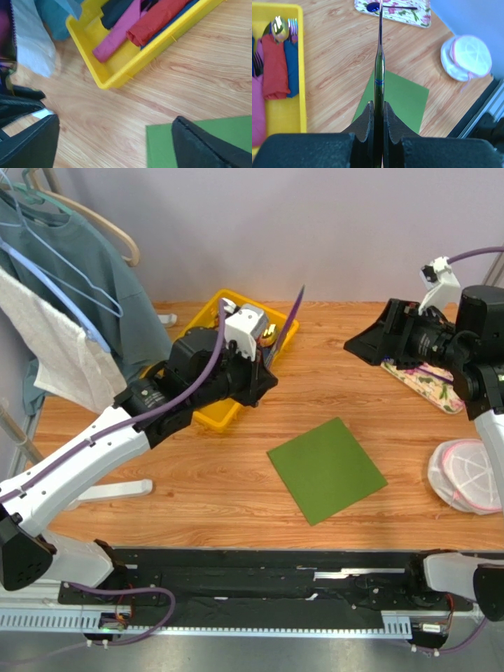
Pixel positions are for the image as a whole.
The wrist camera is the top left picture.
1. If I wanted my jaws lined up with the knife at pixel (1, 23), how far would I slide sideways? Use cm.
8.9 cm to the left
2. how far in front of the tool tip is the knife at pixel (1, 23), along the approach
Use cm.
about 8.0 cm
